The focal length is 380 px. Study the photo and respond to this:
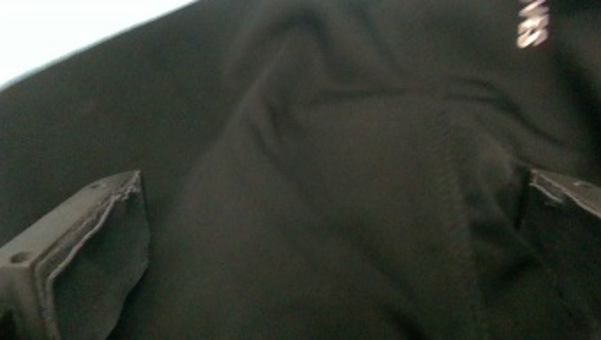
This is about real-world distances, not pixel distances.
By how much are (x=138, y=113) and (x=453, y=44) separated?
0.408 ft

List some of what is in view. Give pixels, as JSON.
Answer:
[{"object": "garment", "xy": [341, 180]}]

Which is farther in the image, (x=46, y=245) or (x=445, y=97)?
(x=445, y=97)

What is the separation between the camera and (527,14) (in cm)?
15.1

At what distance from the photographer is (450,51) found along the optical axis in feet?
0.49

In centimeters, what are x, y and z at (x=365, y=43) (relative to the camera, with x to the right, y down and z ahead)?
(2.5, -5.0, 14.9)

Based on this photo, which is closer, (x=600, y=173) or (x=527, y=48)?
(x=600, y=173)

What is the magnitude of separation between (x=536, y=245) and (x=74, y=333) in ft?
0.30

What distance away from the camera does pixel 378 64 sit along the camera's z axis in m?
0.15

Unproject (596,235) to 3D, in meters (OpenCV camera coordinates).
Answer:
(0.054, 0.012, 0.071)

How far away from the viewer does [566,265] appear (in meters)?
0.08

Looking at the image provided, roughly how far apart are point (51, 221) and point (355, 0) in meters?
0.14

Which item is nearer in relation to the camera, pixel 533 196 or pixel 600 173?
pixel 533 196

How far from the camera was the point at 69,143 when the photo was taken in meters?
0.14

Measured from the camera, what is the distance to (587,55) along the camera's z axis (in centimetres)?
14.6

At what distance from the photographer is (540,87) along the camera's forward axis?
0.15 m

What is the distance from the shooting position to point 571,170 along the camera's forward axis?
5.04 inches
